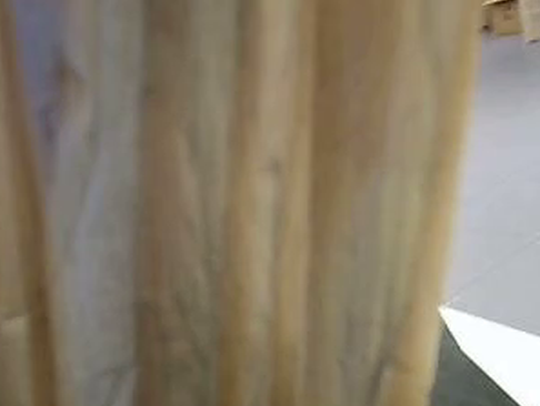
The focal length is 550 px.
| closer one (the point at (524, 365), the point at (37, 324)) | the point at (37, 324) |
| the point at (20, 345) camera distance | 53 mm |
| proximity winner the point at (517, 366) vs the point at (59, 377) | the point at (59, 377) |
